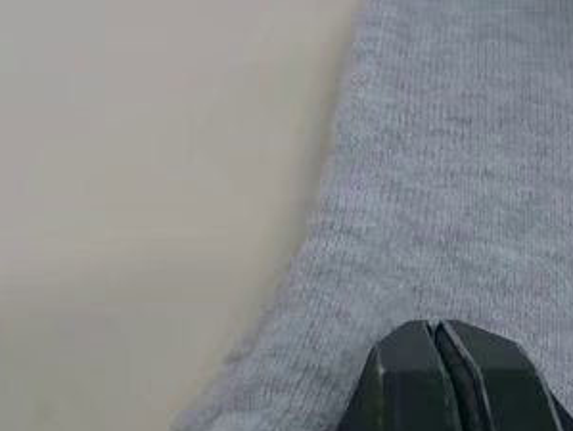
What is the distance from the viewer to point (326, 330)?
9.8 centimetres

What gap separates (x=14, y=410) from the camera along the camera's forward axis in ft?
0.347

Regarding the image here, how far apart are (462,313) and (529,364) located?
1.17 inches

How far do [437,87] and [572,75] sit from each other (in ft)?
0.086

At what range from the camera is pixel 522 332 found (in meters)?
0.102

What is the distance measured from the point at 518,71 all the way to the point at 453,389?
8.7 cm

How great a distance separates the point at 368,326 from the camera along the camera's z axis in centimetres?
9.9

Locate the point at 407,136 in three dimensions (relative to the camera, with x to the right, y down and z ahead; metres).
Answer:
(0.020, -0.013, 0.127)

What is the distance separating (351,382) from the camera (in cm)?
9.1

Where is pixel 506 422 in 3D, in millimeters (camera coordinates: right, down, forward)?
(20, 19, 66)

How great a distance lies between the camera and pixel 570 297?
10.6cm

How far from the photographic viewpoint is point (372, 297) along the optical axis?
10.3cm

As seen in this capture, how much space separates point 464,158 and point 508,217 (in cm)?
1.4

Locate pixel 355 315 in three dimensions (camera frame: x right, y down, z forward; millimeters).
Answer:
(9, 13, 100)

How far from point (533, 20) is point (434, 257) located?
0.217 feet

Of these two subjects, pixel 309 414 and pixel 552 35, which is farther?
pixel 552 35

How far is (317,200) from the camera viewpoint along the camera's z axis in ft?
0.390

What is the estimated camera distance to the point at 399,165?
123 mm
